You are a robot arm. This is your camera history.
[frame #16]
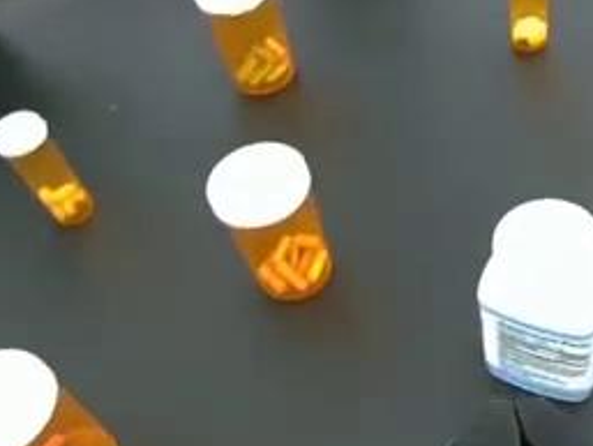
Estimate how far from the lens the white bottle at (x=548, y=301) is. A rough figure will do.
about 26 cm
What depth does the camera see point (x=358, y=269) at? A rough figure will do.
about 38 cm
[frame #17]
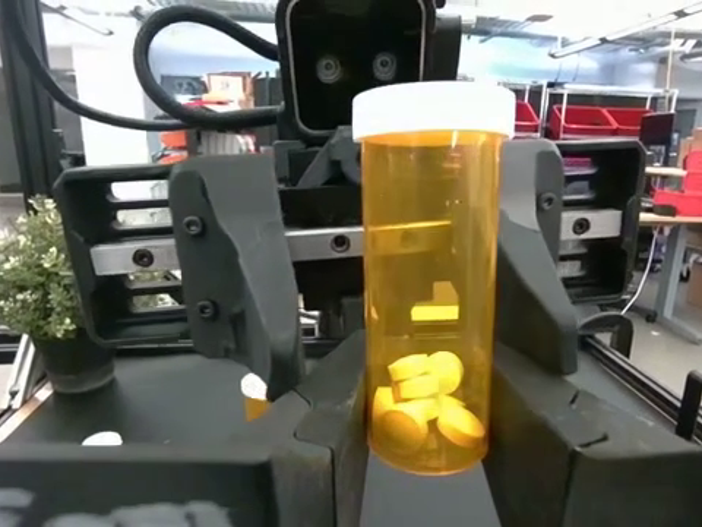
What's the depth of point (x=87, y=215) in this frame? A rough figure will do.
about 14 cm
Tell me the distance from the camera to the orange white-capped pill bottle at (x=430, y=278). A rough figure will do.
about 8 cm
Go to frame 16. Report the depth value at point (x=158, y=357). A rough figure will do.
about 37 cm
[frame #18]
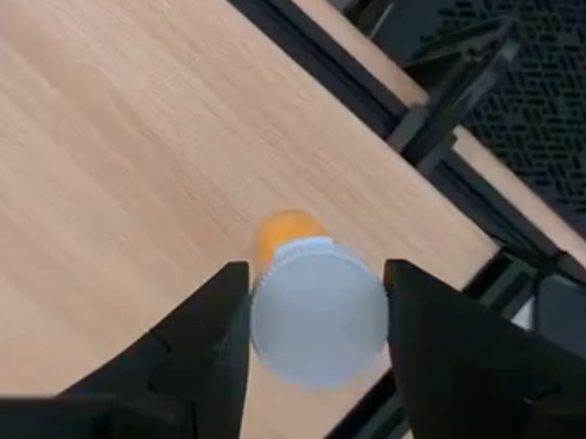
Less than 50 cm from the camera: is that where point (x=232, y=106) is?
yes
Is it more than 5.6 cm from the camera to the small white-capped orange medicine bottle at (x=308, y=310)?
yes
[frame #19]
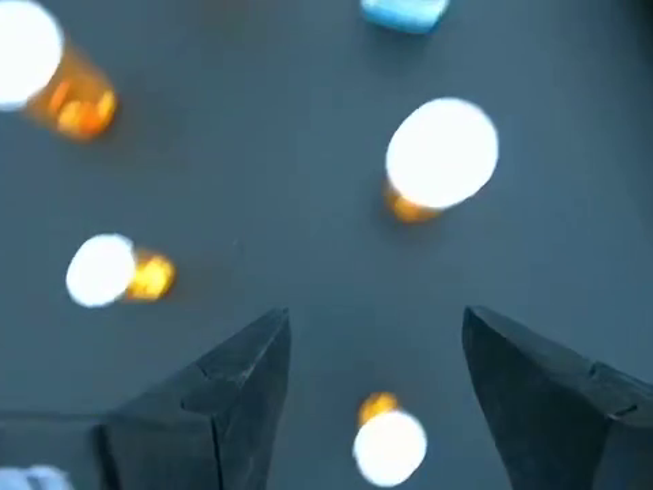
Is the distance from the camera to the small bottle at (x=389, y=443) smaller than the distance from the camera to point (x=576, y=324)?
yes
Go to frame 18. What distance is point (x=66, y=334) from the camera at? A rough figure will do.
about 22 cm
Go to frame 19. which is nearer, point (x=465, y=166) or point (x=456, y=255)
point (x=465, y=166)
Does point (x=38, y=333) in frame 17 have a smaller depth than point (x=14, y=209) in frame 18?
no
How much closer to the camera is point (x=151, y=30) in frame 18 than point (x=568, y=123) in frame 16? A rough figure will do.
20 cm
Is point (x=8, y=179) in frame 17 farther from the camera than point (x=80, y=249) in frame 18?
yes
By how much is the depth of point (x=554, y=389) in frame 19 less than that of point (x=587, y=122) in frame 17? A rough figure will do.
430 cm
